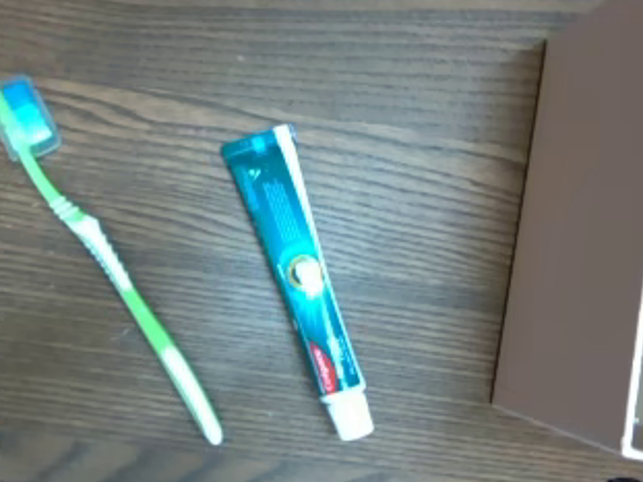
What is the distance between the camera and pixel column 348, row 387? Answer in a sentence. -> From the look of it, pixel column 348, row 387 is 295 mm from the camera.
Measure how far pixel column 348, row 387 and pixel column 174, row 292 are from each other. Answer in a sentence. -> The estimated distance from pixel column 174, row 292 to pixel column 348, row 387 is 89 mm.
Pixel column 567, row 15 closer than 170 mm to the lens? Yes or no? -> No
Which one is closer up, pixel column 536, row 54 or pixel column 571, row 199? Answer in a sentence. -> Between pixel column 536, row 54 and pixel column 571, row 199, the one that comes first in depth is pixel column 571, row 199.
